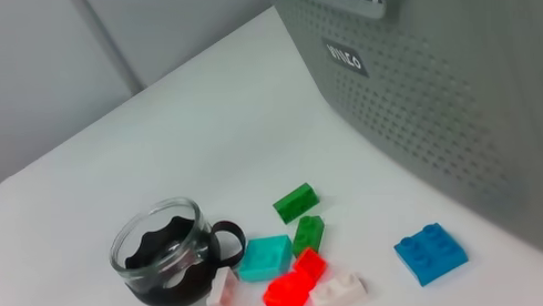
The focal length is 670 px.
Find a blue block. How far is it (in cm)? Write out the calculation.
Pixel: (432, 252)
Edges: (406, 266), (455, 239)
Span in pixels = sqrt((455 - 406)^2 + (266 - 239)^2) = 56 px
Real span ≈ 3.3 cm
Depth = focal length * real span / span in pixels = 670 * 3.3 / 56 = 39.5 cm
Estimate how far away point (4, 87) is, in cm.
82.4
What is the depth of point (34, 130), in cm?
85.5
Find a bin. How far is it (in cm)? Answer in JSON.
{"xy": [437, 54], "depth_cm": 32.9}
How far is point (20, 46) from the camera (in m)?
0.81
